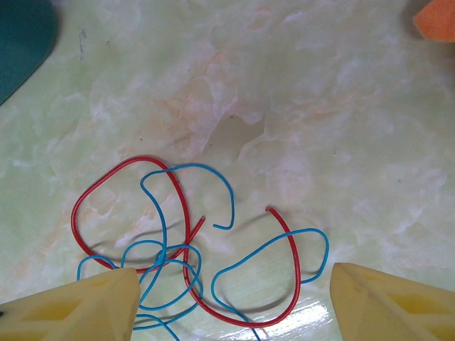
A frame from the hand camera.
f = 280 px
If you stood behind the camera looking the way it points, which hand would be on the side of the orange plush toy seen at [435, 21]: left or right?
right
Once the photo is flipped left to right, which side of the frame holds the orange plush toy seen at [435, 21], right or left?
left
